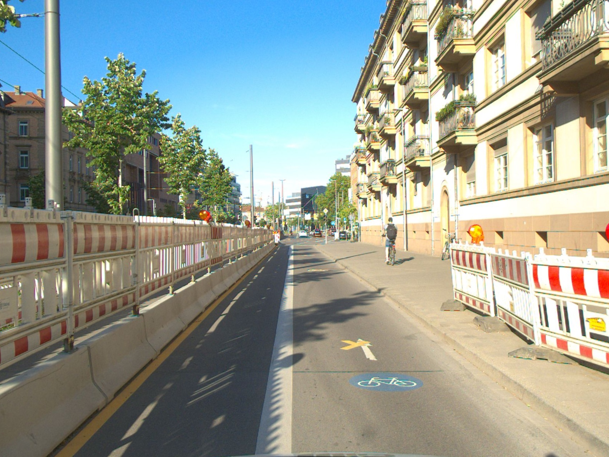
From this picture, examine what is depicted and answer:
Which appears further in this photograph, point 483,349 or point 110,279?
point 483,349

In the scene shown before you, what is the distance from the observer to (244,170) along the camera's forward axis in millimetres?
63941

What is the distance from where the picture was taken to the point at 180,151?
26.8 metres

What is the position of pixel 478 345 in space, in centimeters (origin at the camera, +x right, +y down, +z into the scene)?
(206, 133, 727)

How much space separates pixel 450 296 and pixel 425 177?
2091 cm

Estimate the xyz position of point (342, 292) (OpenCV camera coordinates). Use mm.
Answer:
(887, 1418, 14254)

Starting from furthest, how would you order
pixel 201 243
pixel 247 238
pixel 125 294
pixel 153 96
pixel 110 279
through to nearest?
pixel 247 238 → pixel 153 96 → pixel 201 243 → pixel 125 294 → pixel 110 279

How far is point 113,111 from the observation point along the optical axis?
55.0 ft

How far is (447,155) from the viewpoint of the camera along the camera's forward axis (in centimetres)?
2720

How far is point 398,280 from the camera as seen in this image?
16.1 metres

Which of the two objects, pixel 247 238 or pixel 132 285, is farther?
pixel 247 238

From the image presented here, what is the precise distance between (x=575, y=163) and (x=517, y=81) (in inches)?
178

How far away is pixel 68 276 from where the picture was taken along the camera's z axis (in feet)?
16.3

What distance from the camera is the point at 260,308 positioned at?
37.6 feet

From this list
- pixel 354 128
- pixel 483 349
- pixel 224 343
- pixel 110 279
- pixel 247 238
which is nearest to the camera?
pixel 110 279

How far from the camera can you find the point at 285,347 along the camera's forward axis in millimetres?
7776

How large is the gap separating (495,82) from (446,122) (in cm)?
323

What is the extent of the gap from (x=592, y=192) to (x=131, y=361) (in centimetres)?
1129

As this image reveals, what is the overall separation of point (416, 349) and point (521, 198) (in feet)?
39.1

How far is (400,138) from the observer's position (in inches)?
1566

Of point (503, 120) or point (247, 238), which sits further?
point (247, 238)

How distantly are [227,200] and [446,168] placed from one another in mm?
14746

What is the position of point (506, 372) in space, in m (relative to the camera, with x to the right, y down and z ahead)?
(2.05, 1.40, 6.23)
